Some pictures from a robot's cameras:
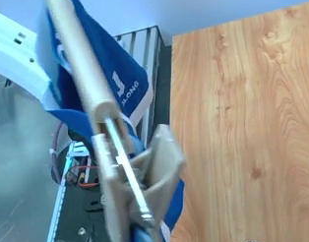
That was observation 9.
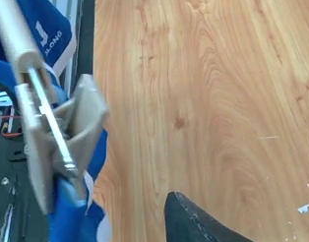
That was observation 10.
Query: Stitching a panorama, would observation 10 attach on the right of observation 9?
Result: yes
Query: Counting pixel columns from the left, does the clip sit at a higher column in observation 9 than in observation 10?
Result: yes
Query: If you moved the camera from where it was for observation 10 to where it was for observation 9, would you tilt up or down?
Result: up
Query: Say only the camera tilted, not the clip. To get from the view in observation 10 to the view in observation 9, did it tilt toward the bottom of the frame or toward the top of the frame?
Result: toward the top of the frame
